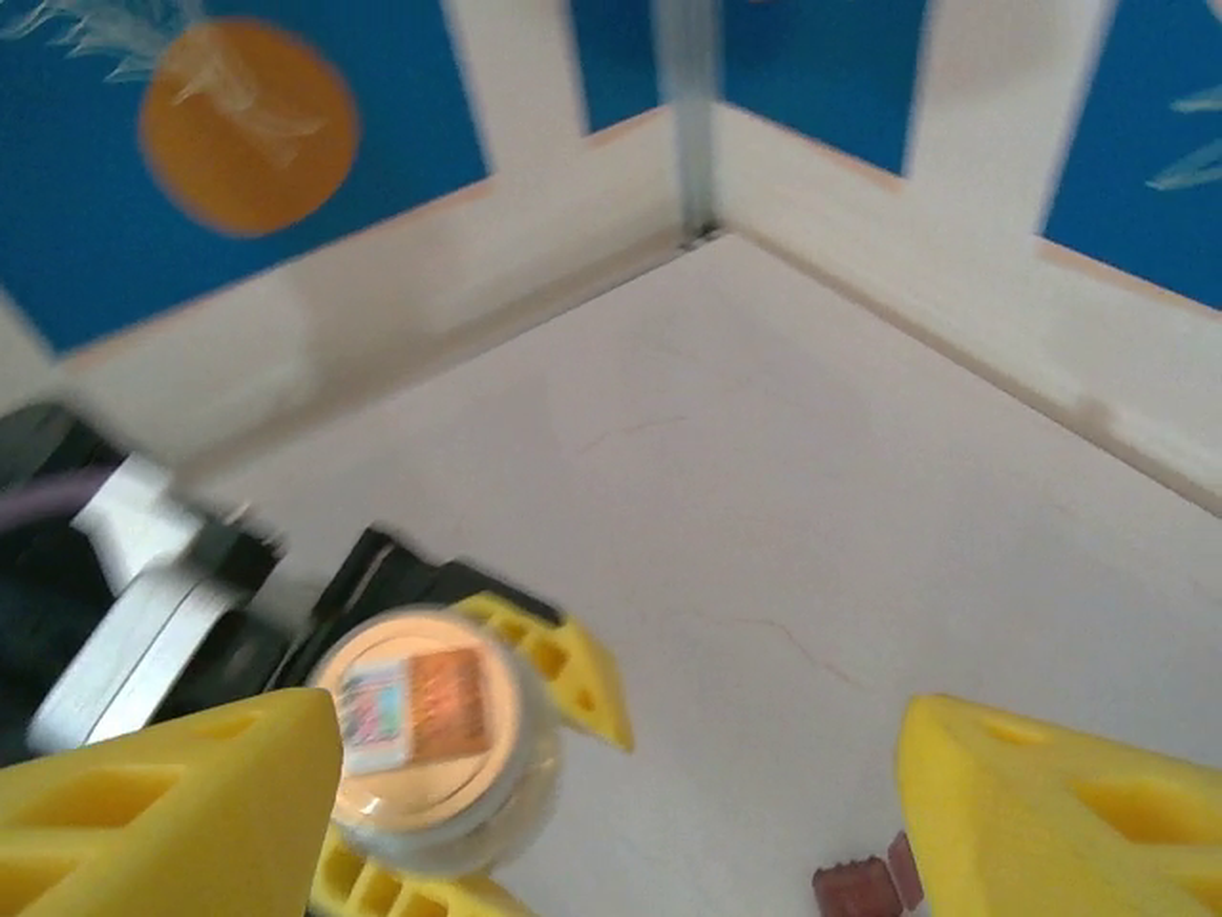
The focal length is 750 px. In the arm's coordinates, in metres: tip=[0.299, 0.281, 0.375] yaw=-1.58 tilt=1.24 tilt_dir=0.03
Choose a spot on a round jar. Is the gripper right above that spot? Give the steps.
Round jar: pixel (447, 721)
Going straight down, the gripper lands: below the picture
Gap right in the picture ≈ -0.033 m
Gap up in the picture ≈ 0.017 m
Picture right, in the arm's axes = (cos(yaw), sin(yaw)) = (cos(-1.58), sin(-1.58)) = (-0.009, -1.000)
Picture up, in the arm's axes = (-sin(yaw), cos(yaw)) = (1.000, -0.009)
Move = gap right × picture right + gap up × picture up = -0.033 × (-0.009, -1.000) + 0.017 × (1.000, -0.009) = (0.017, 0.033) m
New position = tip + move = (0.299, 0.281) + (0.017, 0.033) = (0.316, 0.314) m
Distance to move = √(0.017² + 0.033²) = 0.037 m
Lined up (within 0.02 m)? 0.037 ≥ 0.02, so no
